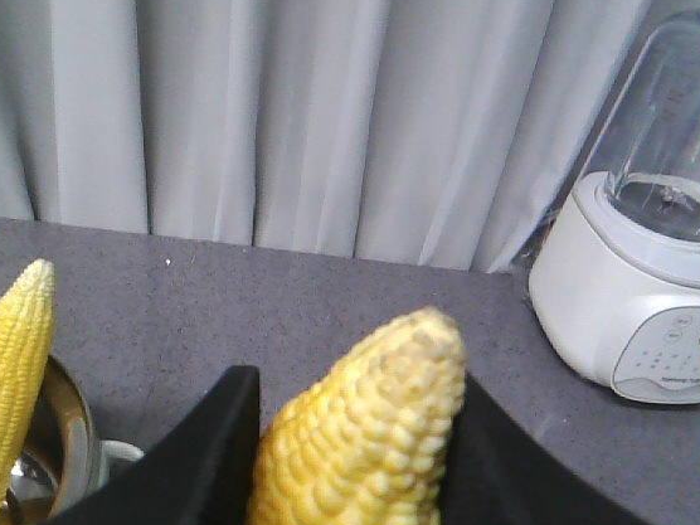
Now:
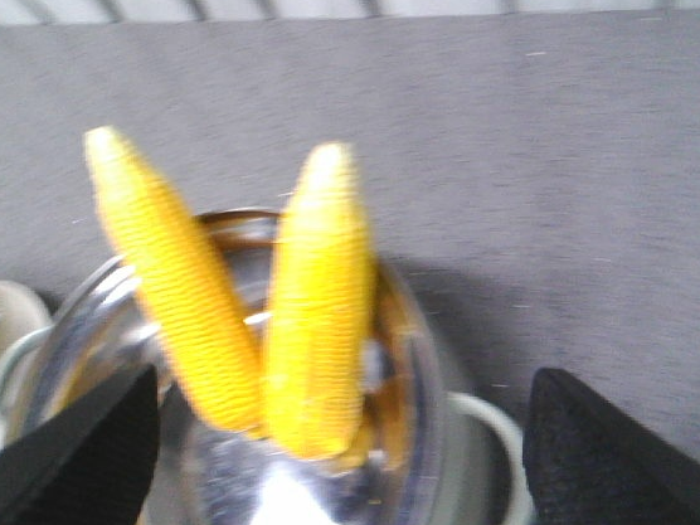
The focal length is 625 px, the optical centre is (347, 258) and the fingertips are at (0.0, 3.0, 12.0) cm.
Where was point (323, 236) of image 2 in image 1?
[16, 321]
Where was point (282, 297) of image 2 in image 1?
out of view
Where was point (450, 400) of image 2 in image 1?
[102, 441]
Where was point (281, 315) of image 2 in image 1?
out of view
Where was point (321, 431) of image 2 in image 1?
out of view
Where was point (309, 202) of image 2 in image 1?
[12, 297]
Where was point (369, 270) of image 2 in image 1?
[45, 357]
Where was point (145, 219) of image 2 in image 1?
out of view
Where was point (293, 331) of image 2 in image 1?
out of view
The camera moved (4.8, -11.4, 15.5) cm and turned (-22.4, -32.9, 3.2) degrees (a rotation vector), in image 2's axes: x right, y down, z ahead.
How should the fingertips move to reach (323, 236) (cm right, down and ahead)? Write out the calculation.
Match in image 1: (16, 321)
Lens distortion: small
With the camera's turn undone = (16, 321) rotated by (22.4, 32.9, -3.2) degrees = (398, 79)
Parallax in y = 79 - 236 = -157 px
Pixels from centre = 79 - 258 = -179 px
Depth = (focal length · move down - pixels from centre · move ahead) / parallax = (625 · (-11.4) - (-179) · 15.5) / (-157) = (-7125 - (-2774.5)) / (-157) = -4350.5 / (-157) = 27.7 cm
Right of the camera = (x - centre x) · depth / focal length = (323 - 347) · 27.7 / 625 = -1.1 cm
Down from the camera = (y - centre y) · depth / focal length = (236 - 258) · 27.7 / 625 = -1.0 cm
Offset = (right, down, depth) - fingertips = (-1.1, -1.0, 27.7) - (0.0, 3.0, 12.0) = (-1.1, -4.0, 15.7) cm
Between the fingers? no
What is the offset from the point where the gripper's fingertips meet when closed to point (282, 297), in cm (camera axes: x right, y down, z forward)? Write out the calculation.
Match in image 1: out of view, so can't triangulate
Depth ≈ 28.9 cm
Right of the camera = (x - centre x) · depth / focal length = (282 - 347) · 28.9 / 625 = -3.0 cm
Down from the camera = (y - centre y) · depth / focal length = (297 - 258) · 28.9 / 625 = 1.8 cm
Offset = (right, down, depth) - fingertips = (-3.0, 1.8, 28.9) - (0.0, 3.0, 12.0) = (-3.0, -1.2, 16.9) cm
Between the fingers? no
